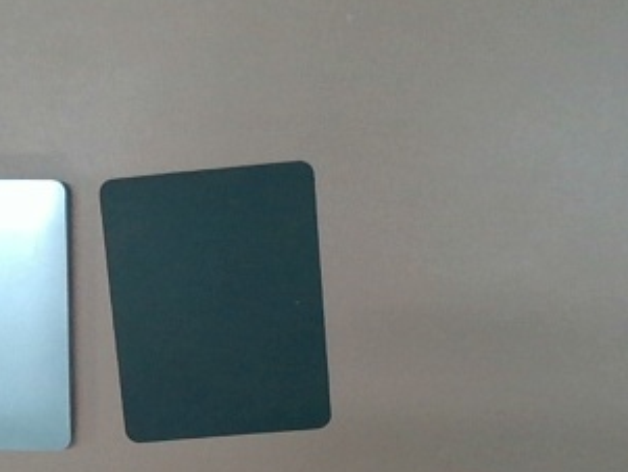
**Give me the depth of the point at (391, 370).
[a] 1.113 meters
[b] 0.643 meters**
[b] 0.643 meters

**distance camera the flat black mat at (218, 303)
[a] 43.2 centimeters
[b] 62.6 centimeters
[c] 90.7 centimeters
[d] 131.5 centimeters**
[b] 62.6 centimeters

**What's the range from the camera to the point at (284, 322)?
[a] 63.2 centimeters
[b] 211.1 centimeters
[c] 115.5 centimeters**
[a] 63.2 centimeters

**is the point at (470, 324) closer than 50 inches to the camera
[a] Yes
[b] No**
[a] Yes

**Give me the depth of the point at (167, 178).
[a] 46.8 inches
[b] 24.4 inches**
[b] 24.4 inches

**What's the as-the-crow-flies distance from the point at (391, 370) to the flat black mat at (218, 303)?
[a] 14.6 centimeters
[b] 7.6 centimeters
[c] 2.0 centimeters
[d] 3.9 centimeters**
[a] 14.6 centimeters

